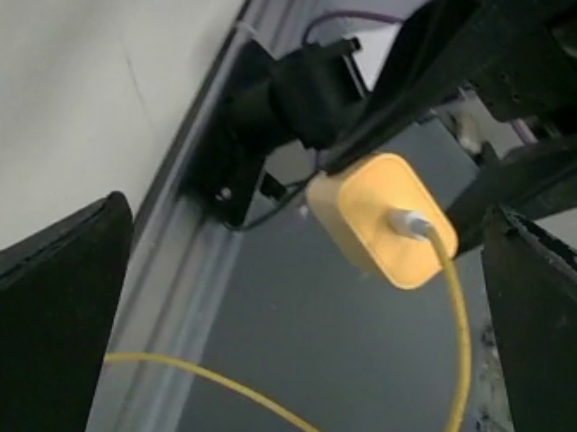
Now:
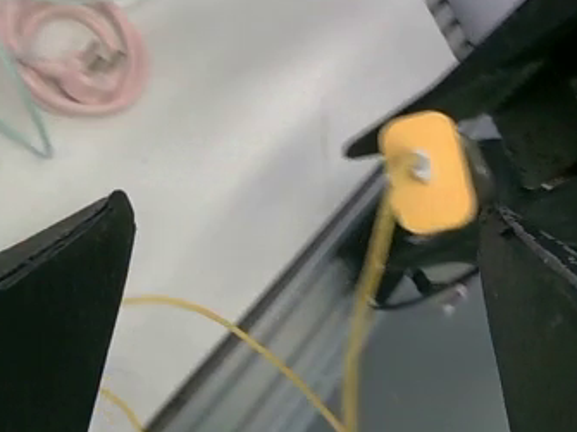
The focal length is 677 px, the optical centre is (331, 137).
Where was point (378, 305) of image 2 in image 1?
[235, 228]
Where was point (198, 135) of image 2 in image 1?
out of view
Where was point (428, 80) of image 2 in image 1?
out of view
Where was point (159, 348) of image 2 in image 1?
hidden
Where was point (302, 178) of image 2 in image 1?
[122, 128]
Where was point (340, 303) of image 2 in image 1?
[197, 241]
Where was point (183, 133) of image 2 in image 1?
out of view
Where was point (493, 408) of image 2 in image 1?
[367, 288]
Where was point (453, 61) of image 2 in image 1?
out of view
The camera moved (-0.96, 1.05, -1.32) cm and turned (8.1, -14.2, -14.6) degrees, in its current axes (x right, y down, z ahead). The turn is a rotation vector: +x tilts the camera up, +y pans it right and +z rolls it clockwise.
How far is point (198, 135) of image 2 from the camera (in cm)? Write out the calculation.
Match in image 1: out of view, so can't triangulate
Depth by eye ≈ 51.4 cm
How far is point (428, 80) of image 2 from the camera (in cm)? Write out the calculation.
Match in image 1: out of view, so can't triangulate
Depth by eye ≈ 73.1 cm
